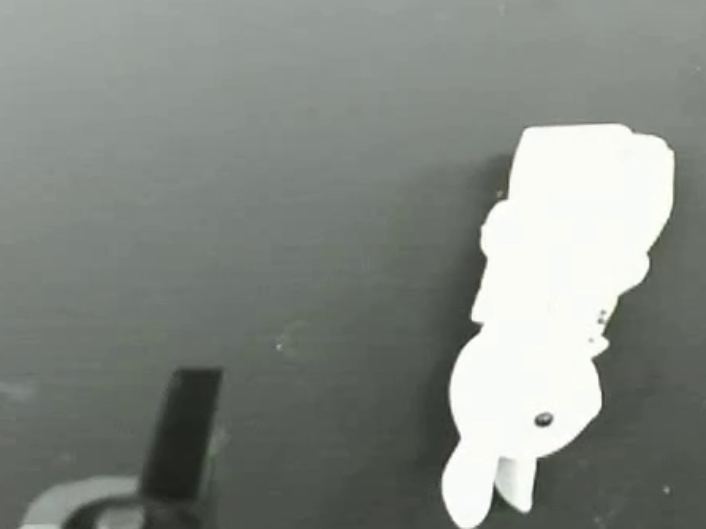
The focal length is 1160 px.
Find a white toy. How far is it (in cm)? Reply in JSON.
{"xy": [576, 224], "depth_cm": 27.6}
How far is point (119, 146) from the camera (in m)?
0.28
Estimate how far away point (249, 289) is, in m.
0.29
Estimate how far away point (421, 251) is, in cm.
28.7
